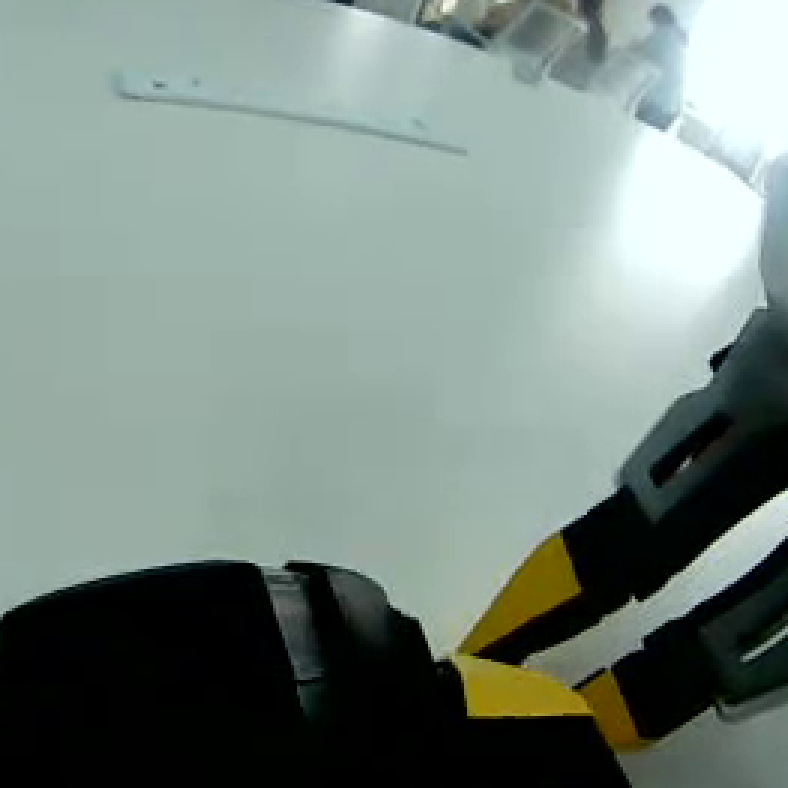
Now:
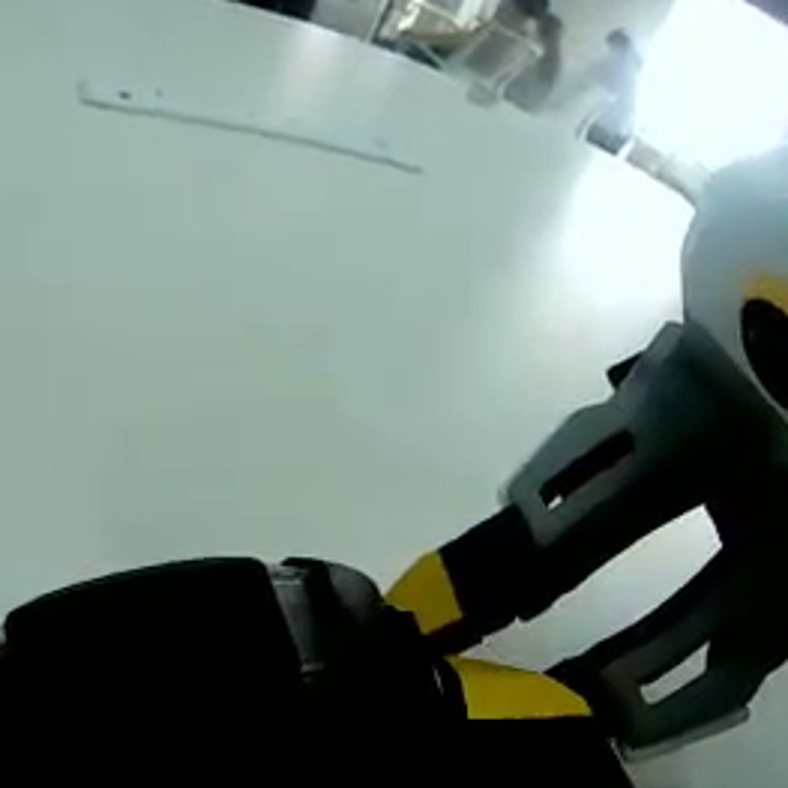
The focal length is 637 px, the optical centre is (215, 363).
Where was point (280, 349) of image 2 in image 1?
[331, 339]
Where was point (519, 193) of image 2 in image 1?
[572, 172]
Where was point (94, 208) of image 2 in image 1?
[137, 201]
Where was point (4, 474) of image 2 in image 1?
[46, 478]
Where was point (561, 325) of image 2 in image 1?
[623, 306]
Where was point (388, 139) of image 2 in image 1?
[436, 120]
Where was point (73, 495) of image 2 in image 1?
[117, 498]
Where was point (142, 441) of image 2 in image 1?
[189, 440]
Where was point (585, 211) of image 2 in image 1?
[639, 189]
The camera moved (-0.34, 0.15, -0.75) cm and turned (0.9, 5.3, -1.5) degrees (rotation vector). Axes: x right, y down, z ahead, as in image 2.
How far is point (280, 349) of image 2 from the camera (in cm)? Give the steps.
In image 1: (331, 339)
Lens distortion: small
Corrected for the turn = (331, 339) rotated by (-0.9, -5.3, 1.5) degrees = (271, 351)
Parallax in x = 271 - 280 = -9 px, too small to triangulate
Depth by eye ≈ 26.6 cm
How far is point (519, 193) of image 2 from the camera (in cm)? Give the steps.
In image 1: (572, 172)
Lens distortion: too large to triangulate
Depth by eye ≈ 60.9 cm
